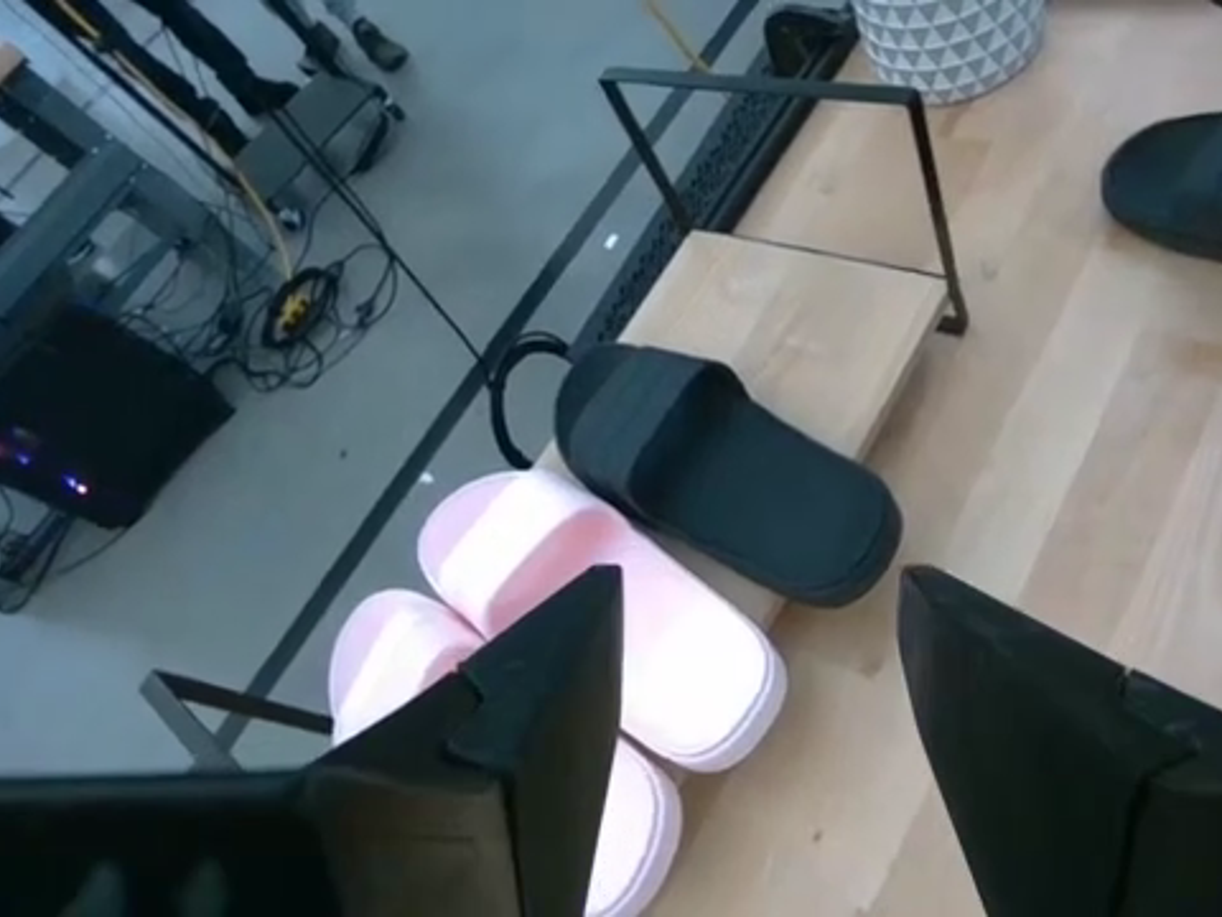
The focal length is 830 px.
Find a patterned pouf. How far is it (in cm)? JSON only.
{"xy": [950, 47], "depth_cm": 57.2}
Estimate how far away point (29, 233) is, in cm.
205.7
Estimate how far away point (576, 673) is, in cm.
7.7
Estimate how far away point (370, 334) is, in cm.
226.0
